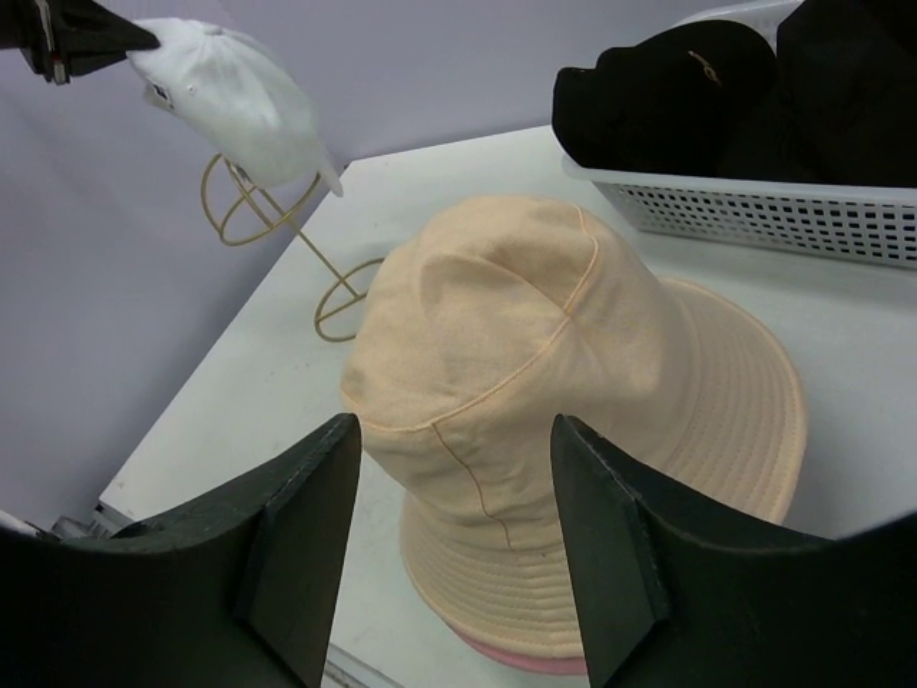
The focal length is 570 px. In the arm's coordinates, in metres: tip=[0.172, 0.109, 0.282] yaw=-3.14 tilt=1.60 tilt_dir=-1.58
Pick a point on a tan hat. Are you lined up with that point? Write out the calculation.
Tan hat: pixel (530, 360)
Spot straight below the gripper: (682, 657)
Offset right in the picture ~ 0.003 m
Offset up in the picture ~ 0.065 m
Picture right, in the arm's axes = (cos(yaw), sin(yaw)) = (cos(-3.14), sin(-3.14)) = (-1.000, -0.002)
Picture up, in the arm's axes = (-sin(yaw), cos(yaw)) = (0.002, -1.000)
Move = offset right * picture right + offset up * picture up = 0.003 * (-1.000, -0.002) + 0.065 * (0.002, -1.000) = (-0.003, -0.065) m
Goal = tip + move = (0.172, 0.109) + (-0.003, -0.065) = (0.169, 0.044) m
Length of the move = sqrt((-0.003)**2 + (-0.065)**2) = 0.065 m
Lined up (within 0.02 m)? 0.065 >= 0.02, so no
